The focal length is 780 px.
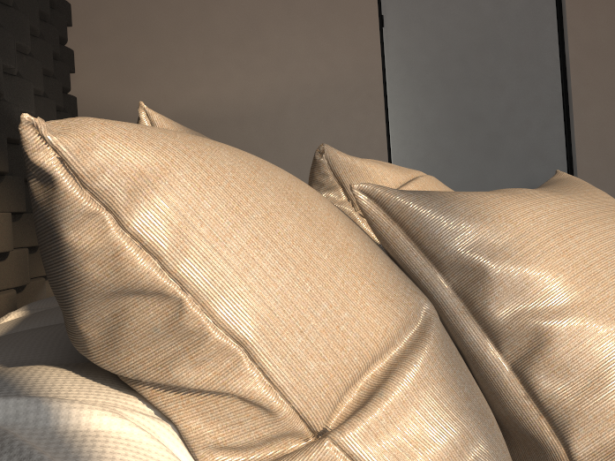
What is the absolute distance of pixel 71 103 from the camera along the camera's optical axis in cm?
335

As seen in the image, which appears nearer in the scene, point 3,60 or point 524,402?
point 524,402

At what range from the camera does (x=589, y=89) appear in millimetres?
3880

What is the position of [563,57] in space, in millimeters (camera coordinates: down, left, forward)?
(-899, -1331, 3901)

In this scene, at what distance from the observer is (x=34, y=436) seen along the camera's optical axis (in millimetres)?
625

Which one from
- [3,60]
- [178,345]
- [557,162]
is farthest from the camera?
[557,162]

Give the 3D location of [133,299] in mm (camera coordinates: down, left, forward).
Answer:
(56, 142, 662)

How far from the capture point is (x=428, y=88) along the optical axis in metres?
3.83

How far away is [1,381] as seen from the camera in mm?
740

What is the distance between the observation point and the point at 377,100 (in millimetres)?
3743

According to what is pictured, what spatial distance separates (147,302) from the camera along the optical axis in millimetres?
660

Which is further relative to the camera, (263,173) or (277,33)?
(277,33)

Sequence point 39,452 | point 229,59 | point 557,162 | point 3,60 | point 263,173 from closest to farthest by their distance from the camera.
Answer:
1. point 39,452
2. point 263,173
3. point 3,60
4. point 229,59
5. point 557,162

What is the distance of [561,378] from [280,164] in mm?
3005

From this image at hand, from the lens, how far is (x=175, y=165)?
2.13ft

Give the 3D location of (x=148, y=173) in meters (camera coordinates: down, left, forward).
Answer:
(-0.05, 0.13, 0.63)

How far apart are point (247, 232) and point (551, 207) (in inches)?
14.2

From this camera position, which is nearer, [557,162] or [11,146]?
[11,146]

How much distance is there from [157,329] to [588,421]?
41 centimetres

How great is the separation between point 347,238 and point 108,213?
24 centimetres

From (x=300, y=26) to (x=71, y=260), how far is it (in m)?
3.21

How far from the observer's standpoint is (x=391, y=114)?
3806 mm

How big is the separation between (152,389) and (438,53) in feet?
11.1
